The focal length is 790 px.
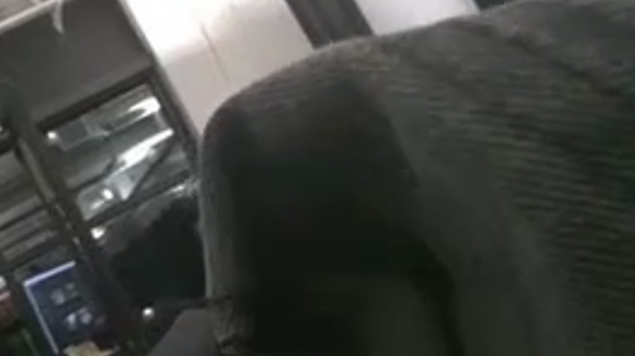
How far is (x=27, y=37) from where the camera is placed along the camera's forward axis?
4.39 metres

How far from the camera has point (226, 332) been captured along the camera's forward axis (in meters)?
0.10

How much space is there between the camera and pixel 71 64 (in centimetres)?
444.6

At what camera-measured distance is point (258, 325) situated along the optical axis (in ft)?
0.33
